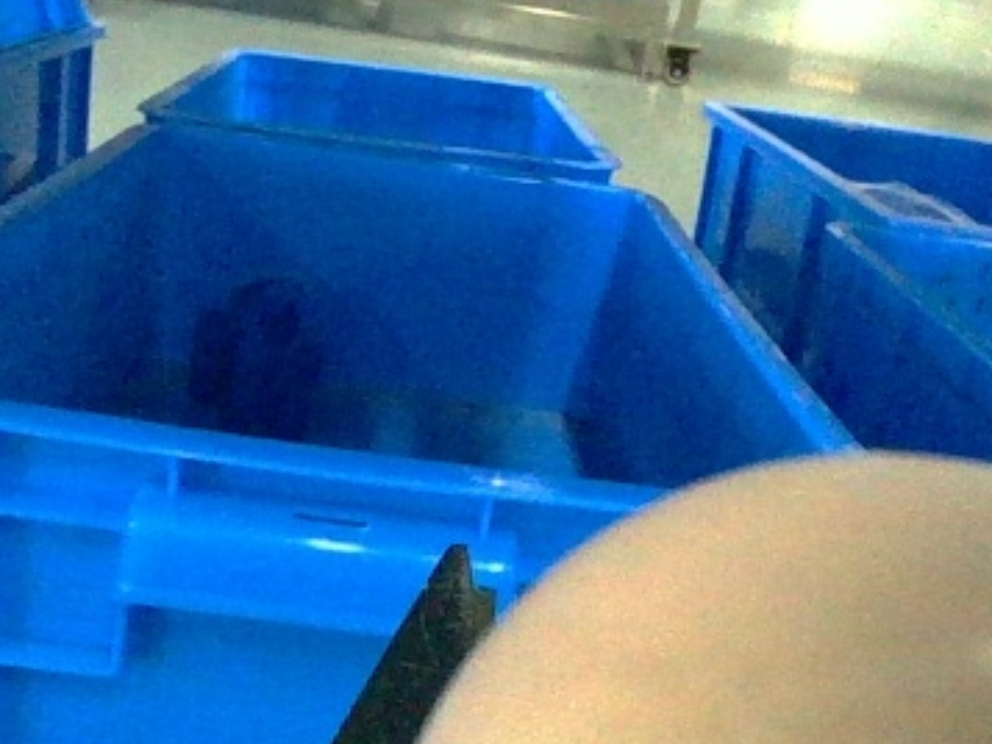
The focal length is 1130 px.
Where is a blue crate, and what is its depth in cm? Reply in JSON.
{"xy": [368, 109], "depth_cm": 108.7}
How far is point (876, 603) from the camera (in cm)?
7.3
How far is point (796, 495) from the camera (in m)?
0.084
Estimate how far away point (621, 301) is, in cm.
68.0
